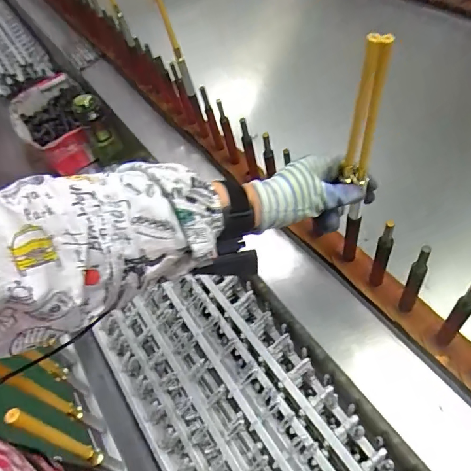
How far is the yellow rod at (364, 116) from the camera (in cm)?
36.0
